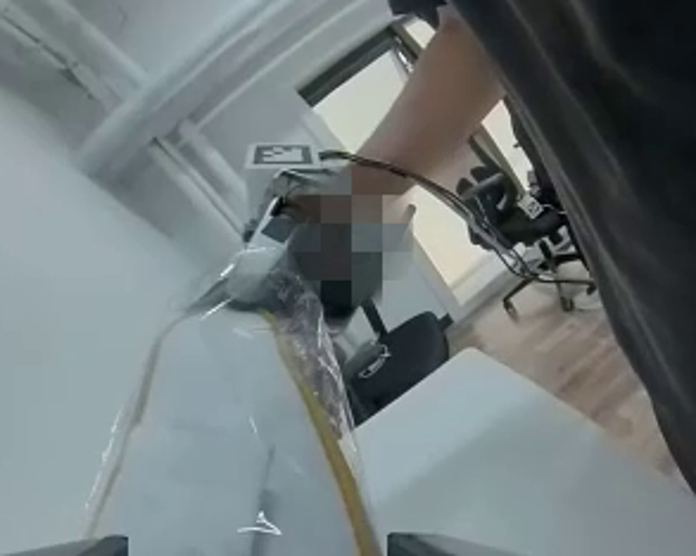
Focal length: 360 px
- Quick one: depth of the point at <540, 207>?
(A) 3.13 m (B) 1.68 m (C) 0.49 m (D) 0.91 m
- B
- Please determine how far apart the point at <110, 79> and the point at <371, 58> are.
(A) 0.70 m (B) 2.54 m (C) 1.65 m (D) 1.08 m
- C
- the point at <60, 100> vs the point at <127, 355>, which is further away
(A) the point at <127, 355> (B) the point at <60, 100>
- B
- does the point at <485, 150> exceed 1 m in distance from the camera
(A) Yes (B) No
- A
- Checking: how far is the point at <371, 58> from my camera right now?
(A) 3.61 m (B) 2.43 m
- B
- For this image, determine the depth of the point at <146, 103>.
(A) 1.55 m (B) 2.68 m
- A
